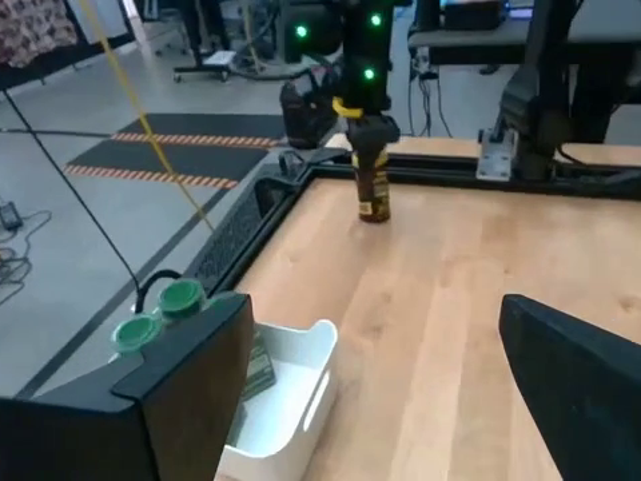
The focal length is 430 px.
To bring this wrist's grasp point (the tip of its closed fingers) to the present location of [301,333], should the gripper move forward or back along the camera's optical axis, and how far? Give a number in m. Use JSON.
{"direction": "forward", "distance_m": 0.319}

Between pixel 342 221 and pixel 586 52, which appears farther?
pixel 586 52

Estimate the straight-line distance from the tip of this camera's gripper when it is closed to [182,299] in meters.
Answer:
0.334

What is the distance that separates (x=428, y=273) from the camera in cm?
55.0

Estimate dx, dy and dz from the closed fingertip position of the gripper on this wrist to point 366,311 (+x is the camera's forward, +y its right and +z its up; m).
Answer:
(0.406, 0.041, -0.065)

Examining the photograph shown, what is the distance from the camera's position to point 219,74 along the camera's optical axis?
4.558m

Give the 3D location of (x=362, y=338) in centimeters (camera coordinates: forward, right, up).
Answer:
(48.2, 4.7, -11.0)

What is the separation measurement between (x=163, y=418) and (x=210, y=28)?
17.493 feet

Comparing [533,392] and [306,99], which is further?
[306,99]

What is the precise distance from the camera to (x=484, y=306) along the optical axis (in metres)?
0.494

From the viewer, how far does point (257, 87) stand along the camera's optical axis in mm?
4049

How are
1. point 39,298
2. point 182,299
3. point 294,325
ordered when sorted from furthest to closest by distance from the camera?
point 39,298 → point 294,325 → point 182,299

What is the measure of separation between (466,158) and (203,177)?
2264 millimetres

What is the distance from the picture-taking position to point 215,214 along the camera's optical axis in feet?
7.828

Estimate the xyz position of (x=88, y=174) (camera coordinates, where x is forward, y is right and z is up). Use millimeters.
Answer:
(3035, -1599, 457)

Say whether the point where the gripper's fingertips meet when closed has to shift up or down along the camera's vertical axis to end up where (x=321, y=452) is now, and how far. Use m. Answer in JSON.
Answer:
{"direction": "down", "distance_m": 0.171}

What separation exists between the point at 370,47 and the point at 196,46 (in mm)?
4763

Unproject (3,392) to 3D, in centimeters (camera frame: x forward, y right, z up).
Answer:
(160.9, -116.4, -55.7)

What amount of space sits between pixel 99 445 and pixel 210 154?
3.117 meters

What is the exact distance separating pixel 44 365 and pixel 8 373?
135 millimetres

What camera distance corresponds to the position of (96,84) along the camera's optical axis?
494.8 centimetres

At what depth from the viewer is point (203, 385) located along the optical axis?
7.6cm

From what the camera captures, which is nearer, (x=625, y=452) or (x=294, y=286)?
(x=625, y=452)

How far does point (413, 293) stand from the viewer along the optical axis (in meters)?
0.528

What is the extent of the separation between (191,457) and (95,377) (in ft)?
0.070

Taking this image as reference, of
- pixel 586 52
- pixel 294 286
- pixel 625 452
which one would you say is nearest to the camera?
pixel 625 452

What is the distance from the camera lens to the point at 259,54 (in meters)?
4.636
